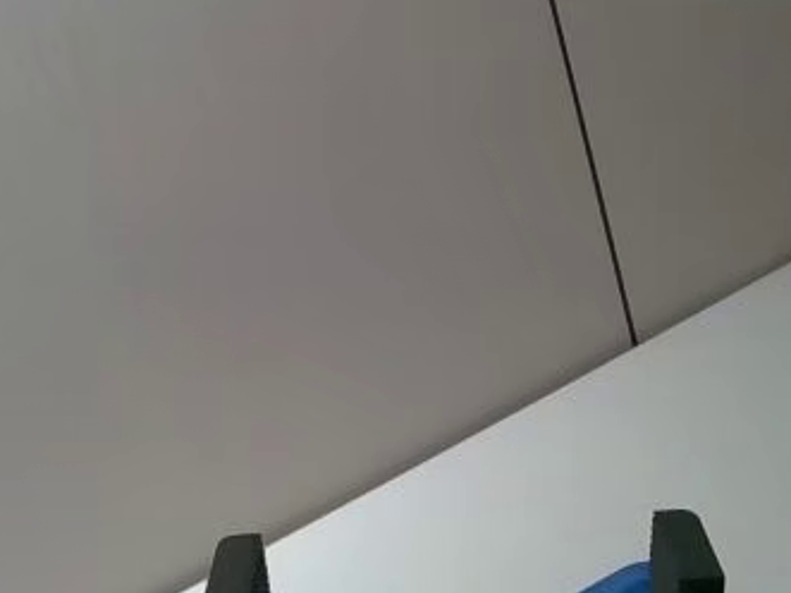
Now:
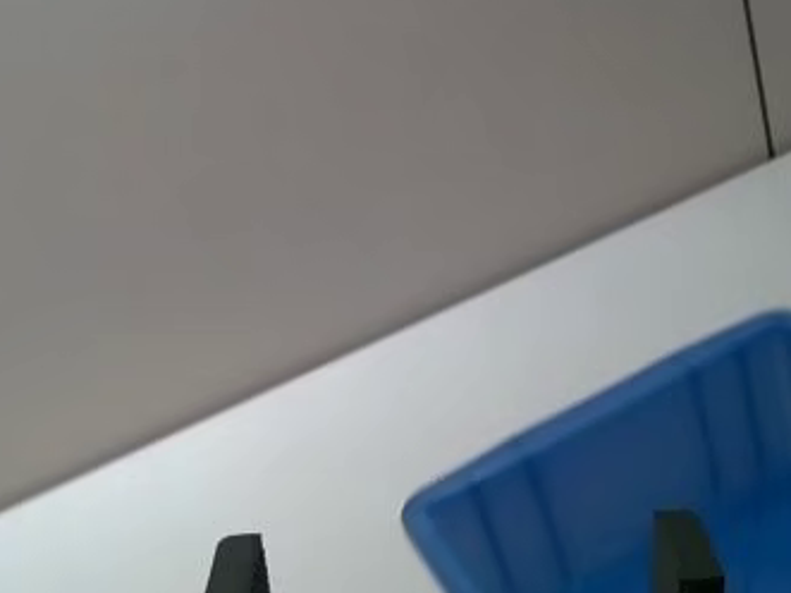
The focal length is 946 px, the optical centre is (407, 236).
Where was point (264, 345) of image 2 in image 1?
[92, 589]
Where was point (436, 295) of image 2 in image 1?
[287, 516]
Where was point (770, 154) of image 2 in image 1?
[632, 341]
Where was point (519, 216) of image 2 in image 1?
[375, 424]
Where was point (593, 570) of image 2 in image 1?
out of view
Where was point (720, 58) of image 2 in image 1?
[573, 250]
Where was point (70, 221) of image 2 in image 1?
out of view
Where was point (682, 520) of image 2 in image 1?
on the gripper
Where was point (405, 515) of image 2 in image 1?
out of view
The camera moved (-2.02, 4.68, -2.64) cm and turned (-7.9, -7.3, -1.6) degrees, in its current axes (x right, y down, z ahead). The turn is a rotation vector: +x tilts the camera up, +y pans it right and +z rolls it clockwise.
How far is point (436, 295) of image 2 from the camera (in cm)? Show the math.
Same point in image 1: (287, 516)
Lens distortion: small
With the camera's turn undone = (287, 516) rotated by (7.9, 7.3, 1.6) degrees = (404, 375)
Shift in y = 375 - 295 = 80 px
Pixels from centre = 375 - 236 = 139 px
Depth = (focal length * move down - pixels from centre * move ahead) / shift = (946 * 4.68 - 139 * (-2.64)) / 80 = (4427.28 - (-366.96)) / 80 = 4794.24 / 80 = 59.9 cm
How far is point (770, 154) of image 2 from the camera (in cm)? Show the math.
Same point in image 1: (632, 341)
Lens distortion: small
With the camera's turn undone = (632, 341) rotated by (7.9, 7.3, 1.6) degrees = (761, 220)
Shift in y = 220 - 154 = 66 px
Pixels from centre = 220 - 236 = -16 px
Depth = (focal length * move down - pixels from centre * move ahead) / shift = (946 * 4.68 - (-16) * (-2.64)) / 66 = (4427.28 - 42.24) / 66 = 4385.04 / 66 = 66.4 cm
